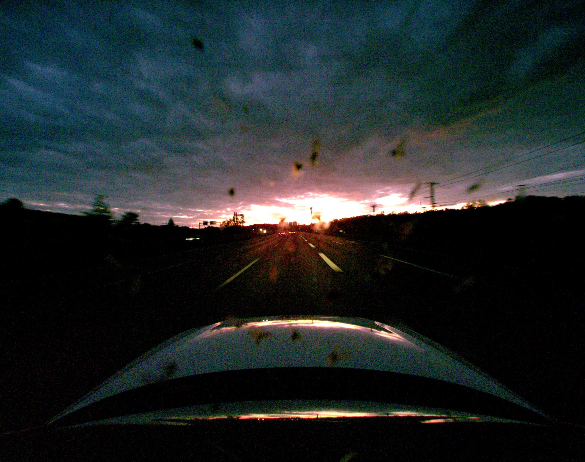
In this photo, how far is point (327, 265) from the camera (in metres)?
9.91

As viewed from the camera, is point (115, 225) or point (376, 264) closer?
point (376, 264)

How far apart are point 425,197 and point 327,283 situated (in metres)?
53.5

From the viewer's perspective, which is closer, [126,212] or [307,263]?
[307,263]

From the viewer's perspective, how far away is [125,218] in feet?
172

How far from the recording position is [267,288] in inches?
243

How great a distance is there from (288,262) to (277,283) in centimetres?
433

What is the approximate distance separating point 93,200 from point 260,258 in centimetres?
4768

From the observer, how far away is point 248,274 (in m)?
8.40

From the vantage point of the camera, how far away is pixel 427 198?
50969 millimetres

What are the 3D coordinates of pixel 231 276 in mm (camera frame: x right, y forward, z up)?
(-2159, 8033, -1576)

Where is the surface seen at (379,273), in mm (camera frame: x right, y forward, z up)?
(3092, 8055, -1469)

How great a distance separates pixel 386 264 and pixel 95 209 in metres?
53.3

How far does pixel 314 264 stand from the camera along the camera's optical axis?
10519mm

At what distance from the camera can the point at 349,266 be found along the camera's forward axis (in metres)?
9.65

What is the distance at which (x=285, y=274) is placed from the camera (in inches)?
321

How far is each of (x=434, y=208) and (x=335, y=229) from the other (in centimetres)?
3316

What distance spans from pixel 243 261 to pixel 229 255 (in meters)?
3.68

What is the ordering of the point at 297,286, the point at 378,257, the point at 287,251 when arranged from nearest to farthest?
1. the point at 297,286
2. the point at 378,257
3. the point at 287,251

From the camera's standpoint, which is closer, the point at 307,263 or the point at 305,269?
the point at 305,269

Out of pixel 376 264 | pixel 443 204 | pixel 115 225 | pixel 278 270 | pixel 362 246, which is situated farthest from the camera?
pixel 443 204

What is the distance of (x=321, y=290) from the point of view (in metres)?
5.87

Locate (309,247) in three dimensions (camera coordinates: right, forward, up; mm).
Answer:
(1510, 20671, -1489)
